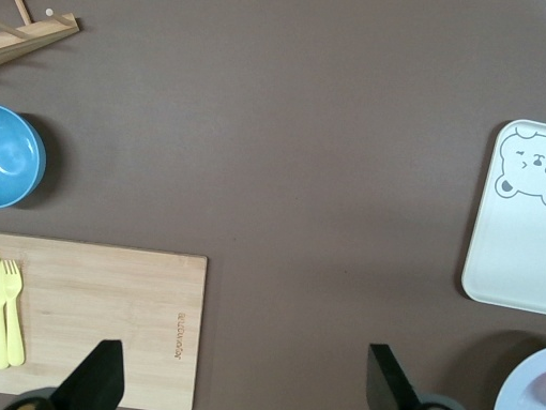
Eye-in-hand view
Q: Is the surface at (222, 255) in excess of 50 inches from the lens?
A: Nope.
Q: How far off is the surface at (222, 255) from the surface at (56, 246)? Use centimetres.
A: 23.5 centimetres.
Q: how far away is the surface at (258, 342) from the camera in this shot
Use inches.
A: 24.0 inches.
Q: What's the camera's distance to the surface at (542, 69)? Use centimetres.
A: 58.0 centimetres.
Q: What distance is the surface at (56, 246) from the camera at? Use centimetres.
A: 58.3 centimetres.
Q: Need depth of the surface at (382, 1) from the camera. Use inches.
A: 22.4 inches.
